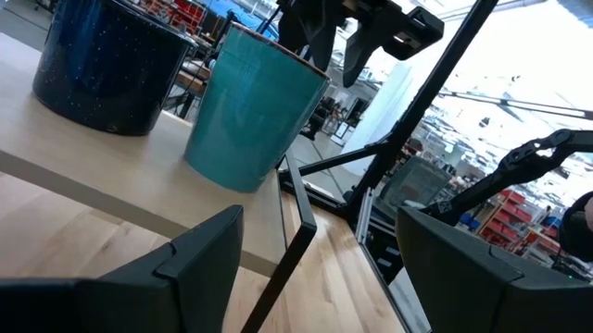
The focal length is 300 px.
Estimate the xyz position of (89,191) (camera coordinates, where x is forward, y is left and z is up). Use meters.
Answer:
(0.165, 0.116, -0.012)

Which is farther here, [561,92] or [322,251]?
[561,92]

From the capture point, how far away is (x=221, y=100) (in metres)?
0.235

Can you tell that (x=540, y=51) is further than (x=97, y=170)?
Yes

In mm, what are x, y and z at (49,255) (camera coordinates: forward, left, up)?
(278, 234, -82)

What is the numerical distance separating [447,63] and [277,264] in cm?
69.9

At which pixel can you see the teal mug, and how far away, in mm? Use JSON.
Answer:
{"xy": [251, 106], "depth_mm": 229}

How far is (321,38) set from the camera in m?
0.291

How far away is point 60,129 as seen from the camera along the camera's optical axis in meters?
0.200

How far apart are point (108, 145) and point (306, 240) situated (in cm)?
15.6

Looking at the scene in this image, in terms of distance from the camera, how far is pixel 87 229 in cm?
32.8

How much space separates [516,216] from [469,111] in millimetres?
1595

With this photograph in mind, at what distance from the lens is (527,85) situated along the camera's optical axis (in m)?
3.865

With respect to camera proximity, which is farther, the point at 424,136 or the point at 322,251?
the point at 424,136

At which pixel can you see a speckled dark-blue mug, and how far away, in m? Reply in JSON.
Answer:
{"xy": [107, 65], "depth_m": 0.208}

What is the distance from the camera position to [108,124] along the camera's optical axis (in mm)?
227

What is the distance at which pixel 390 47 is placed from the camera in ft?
0.974

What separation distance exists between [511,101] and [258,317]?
4.871 metres

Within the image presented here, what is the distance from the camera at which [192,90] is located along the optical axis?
5.892ft
